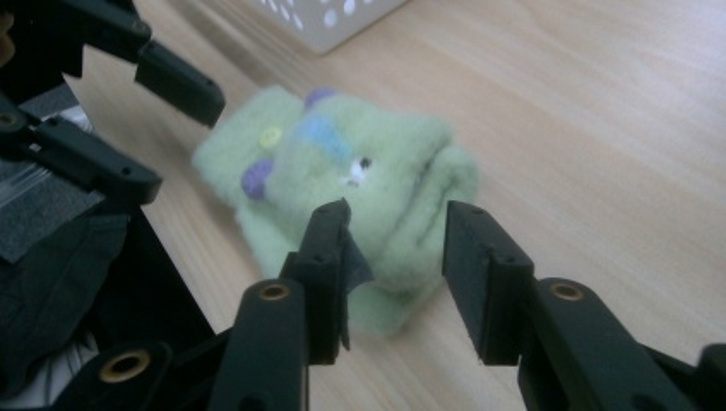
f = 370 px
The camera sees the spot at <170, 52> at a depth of 16.7 cm.
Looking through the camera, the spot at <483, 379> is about 13.6 cm away.
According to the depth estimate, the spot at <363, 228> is 11.7 cm from the camera.
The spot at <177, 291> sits 25.5 cm from the camera.
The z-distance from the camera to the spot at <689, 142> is 17.1 cm.
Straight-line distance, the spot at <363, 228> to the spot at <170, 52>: 12.7 cm.
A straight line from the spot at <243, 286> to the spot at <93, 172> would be 7.4 cm long.
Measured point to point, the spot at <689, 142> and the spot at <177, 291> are 30.4 cm apart.
